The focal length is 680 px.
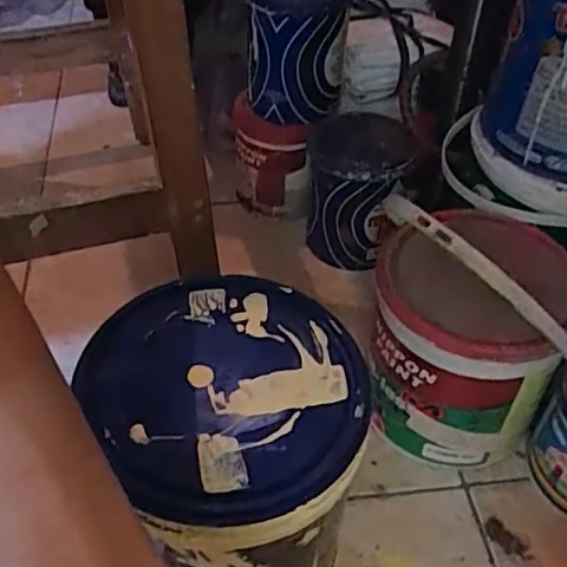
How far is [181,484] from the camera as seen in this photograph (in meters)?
0.364

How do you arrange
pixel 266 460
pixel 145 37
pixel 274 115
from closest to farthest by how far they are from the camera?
pixel 266 460 < pixel 145 37 < pixel 274 115

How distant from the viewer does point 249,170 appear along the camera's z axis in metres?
0.767

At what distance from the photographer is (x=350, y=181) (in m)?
0.660

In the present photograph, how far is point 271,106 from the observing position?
2.294ft

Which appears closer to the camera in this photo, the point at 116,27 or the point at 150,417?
the point at 150,417

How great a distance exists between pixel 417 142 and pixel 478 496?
317mm

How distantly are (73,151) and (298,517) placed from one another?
665 mm

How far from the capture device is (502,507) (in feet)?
1.878

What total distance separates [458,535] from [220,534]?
271 mm

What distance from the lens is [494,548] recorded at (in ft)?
1.801

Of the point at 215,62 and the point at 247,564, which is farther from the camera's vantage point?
the point at 215,62

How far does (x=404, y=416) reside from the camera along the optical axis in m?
0.569

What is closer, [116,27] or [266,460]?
[266,460]

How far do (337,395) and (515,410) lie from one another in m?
0.195

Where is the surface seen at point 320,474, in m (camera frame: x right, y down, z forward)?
(0.020, 0.102, 0.371)

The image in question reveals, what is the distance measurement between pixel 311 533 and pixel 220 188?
490 millimetres

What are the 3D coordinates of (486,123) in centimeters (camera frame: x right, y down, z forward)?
(17.0, -13.5, 58.3)

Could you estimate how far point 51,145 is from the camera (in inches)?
34.89

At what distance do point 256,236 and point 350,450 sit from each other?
448 millimetres

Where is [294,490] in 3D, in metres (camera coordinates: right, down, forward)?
(0.006, 0.109, 0.364)

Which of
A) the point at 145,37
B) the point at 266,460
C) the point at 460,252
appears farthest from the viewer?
the point at 145,37

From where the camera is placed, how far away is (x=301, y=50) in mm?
636
